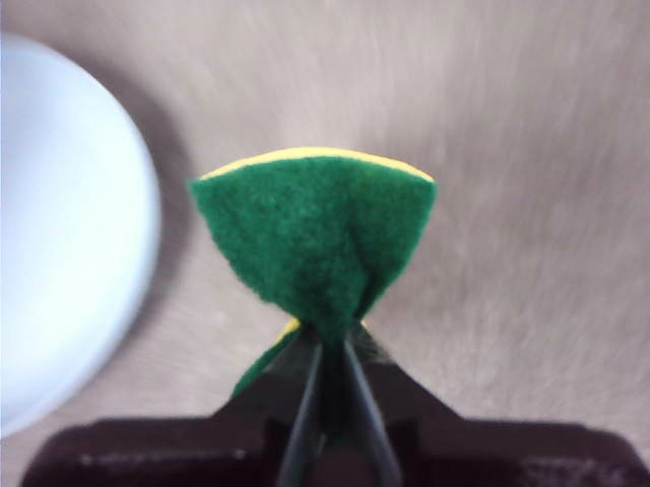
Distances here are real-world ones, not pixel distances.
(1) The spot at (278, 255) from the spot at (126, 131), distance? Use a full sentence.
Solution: Taking depth into account, the spot at (278, 255) and the spot at (126, 131) are 5.5 in apart.
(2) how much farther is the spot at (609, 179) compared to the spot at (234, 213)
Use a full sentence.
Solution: Taking the spot at (234, 213) as the reference, the spot at (609, 179) is farther away by 3.7 in.
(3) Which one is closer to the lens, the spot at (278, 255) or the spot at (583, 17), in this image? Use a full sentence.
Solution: Of the spot at (278, 255) and the spot at (583, 17), nearest the camera position is the spot at (278, 255).
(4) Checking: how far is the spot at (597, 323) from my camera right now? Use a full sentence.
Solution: From the lens, the spot at (597, 323) is about 8.5 in away.
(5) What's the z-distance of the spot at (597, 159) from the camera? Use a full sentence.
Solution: The distance from the camera to the spot at (597, 159) comes out to 9.0 in.
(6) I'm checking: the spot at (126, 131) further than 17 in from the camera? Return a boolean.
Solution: False
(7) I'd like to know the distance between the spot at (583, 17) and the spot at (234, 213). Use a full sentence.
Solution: The estimated distance from the spot at (234, 213) to the spot at (583, 17) is 8.9 in.
